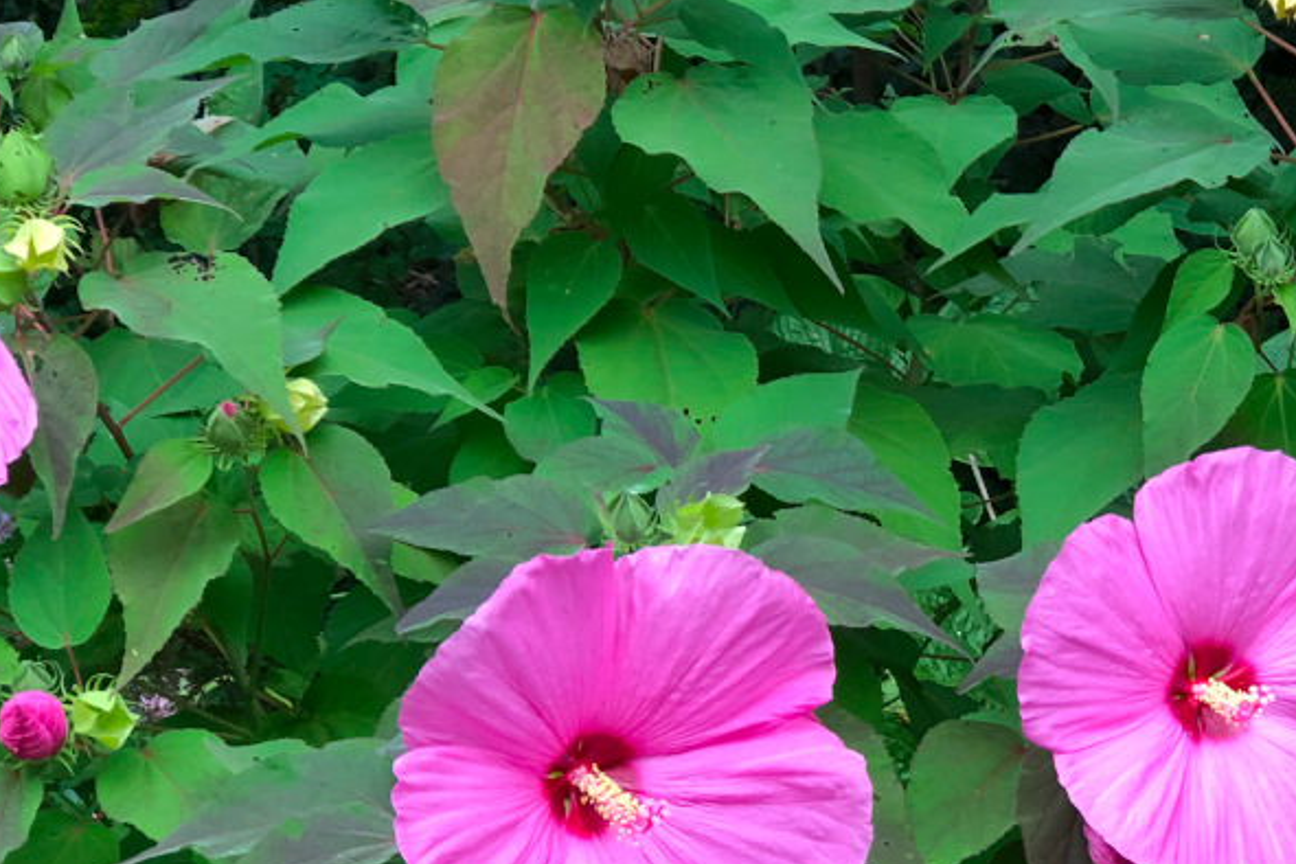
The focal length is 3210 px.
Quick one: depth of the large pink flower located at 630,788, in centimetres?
128.9 centimetres

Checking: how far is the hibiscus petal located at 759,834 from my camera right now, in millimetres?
1267 millimetres

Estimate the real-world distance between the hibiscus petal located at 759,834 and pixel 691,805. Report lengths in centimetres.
3.2 centimetres

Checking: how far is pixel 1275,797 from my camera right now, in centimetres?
134.7 centimetres

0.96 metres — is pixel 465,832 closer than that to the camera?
No

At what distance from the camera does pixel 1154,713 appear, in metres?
1.355 metres

